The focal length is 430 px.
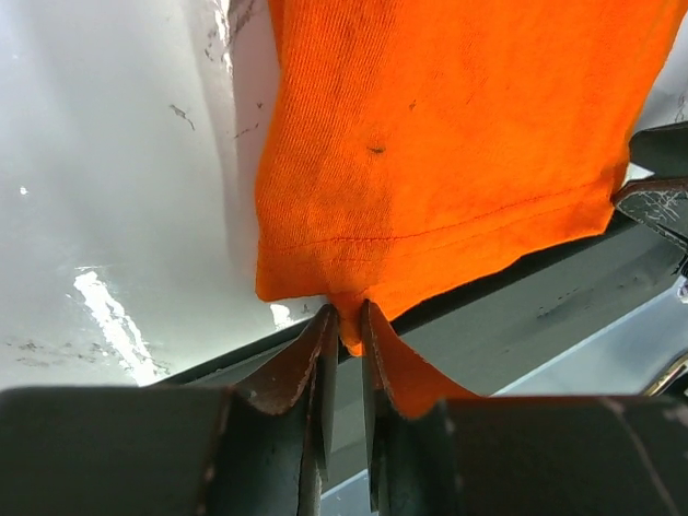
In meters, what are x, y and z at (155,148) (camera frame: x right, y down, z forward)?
(-0.039, -0.023, 0.090)

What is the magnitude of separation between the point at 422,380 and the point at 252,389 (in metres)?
0.032

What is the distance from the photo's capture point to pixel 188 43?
0.081 meters

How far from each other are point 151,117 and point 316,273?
59 mm

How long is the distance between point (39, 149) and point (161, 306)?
1.93 inches

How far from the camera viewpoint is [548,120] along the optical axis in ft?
0.445

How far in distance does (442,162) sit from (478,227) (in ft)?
0.118

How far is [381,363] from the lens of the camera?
0.094 metres

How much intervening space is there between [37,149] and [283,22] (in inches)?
2.07

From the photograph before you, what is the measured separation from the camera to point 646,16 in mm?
131

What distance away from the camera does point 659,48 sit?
0.143 metres

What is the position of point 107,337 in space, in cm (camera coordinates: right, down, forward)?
(-6.2, 2.1, 11.3)

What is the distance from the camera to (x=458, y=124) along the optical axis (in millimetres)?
118

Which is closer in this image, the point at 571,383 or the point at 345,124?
the point at 345,124

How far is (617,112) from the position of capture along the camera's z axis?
0.490 feet

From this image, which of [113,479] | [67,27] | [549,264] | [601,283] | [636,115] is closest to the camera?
[113,479]

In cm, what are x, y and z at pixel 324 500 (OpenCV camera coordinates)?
(-1.2, 14.3, 25.1)

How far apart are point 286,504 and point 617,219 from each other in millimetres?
239

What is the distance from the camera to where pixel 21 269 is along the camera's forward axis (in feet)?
0.299

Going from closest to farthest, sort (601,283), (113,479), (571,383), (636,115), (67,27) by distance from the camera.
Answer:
(113,479)
(67,27)
(636,115)
(601,283)
(571,383)

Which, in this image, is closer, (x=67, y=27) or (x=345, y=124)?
(x=67, y=27)

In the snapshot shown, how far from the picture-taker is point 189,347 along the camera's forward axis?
0.129 m

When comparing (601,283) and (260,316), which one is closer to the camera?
(260,316)
